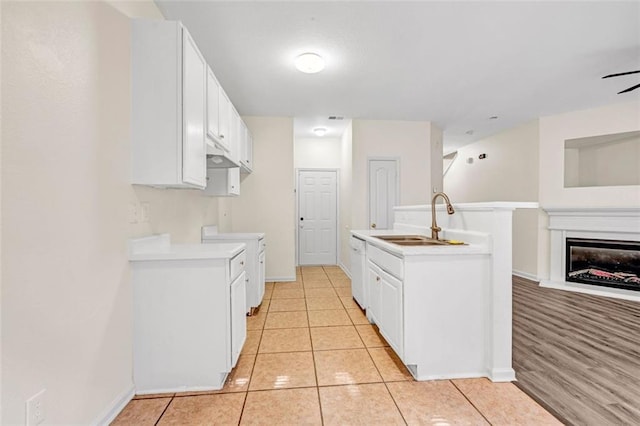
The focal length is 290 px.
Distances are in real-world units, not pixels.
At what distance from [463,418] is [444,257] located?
909 mm

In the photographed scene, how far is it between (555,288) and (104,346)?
5.38m

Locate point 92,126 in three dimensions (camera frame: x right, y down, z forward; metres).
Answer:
(-1.18, -0.45, 1.48)

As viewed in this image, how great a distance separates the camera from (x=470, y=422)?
1.55 m

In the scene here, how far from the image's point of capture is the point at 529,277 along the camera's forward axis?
188 inches

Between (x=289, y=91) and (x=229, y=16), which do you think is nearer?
(x=229, y=16)

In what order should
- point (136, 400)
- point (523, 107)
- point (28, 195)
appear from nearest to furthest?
point (28, 195)
point (136, 400)
point (523, 107)

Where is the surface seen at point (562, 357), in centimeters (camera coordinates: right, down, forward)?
(186, 111, 219)

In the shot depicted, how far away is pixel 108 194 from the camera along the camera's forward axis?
159cm

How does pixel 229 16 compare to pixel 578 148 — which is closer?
pixel 229 16

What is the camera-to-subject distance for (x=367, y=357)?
223 cm

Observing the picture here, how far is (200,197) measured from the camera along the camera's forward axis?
3.14 m

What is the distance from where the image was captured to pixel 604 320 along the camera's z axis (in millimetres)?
2955

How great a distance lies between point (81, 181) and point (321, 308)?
8.63 ft

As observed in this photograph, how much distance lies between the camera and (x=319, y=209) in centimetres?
605

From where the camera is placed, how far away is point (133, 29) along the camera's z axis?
69.7 inches

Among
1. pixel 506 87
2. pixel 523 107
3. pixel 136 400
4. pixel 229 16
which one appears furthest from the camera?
pixel 523 107

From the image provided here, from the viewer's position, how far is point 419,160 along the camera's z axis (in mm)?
5039

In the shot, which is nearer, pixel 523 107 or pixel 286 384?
pixel 286 384

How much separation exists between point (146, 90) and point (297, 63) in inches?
63.5

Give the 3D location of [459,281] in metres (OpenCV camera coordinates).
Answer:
(0.95, 0.47, 1.95)

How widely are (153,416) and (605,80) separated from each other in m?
5.41

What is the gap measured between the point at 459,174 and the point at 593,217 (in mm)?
3191
